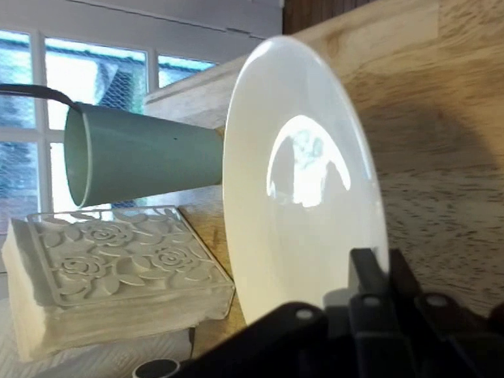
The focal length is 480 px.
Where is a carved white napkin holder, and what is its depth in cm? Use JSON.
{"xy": [119, 277], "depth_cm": 41.2}
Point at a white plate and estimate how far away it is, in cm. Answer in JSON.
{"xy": [301, 195], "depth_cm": 24.4}
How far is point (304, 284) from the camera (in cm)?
24.6
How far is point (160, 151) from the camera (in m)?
0.413
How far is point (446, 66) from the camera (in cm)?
25.9
